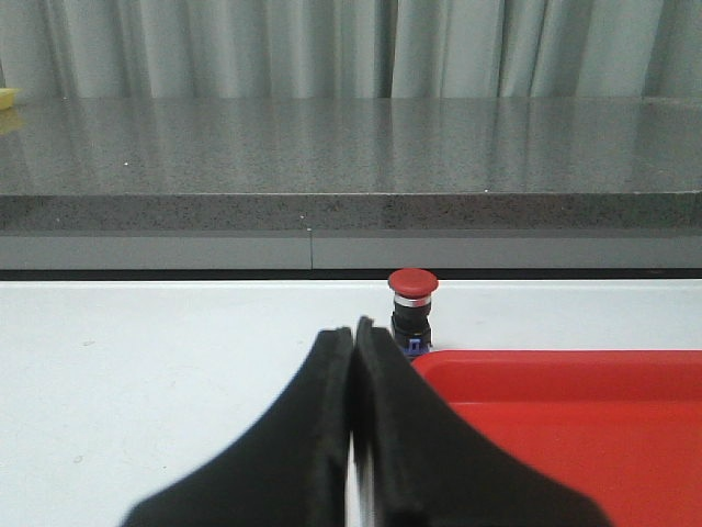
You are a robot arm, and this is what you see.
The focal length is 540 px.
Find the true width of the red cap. 1.4 inches
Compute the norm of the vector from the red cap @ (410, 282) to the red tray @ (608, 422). 6.5 inches
